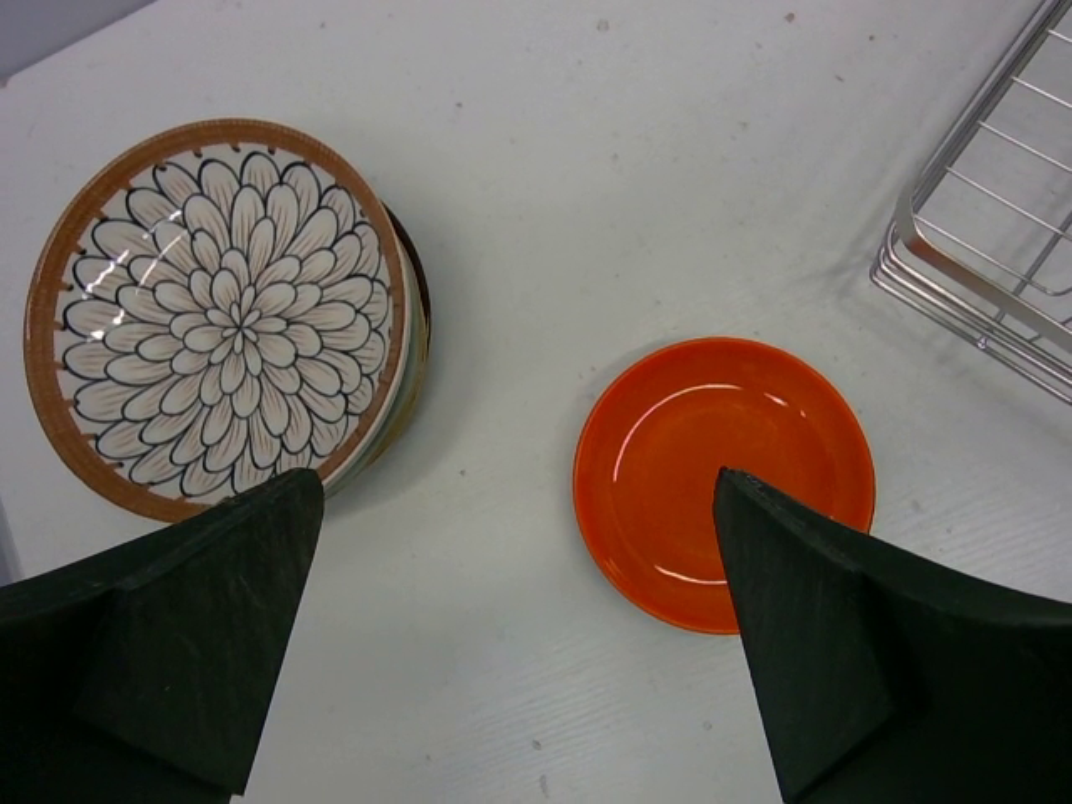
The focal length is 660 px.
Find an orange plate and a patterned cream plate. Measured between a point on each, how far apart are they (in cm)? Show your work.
Orange plate: at (706, 406), depth ≈ 35.0 cm
Patterned cream plate: at (218, 309), depth ≈ 34.8 cm
Difference in the image plane ≈ 26.6 cm
Depth difference = 35.0 − 34.8 = 0.2 cm
Straight-line distance = √(difference in the image plane² + depth difference²) = √(26.6² + 0.2²) = 26.6 cm
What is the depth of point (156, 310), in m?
0.351
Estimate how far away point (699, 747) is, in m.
0.343
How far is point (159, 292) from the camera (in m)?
0.351
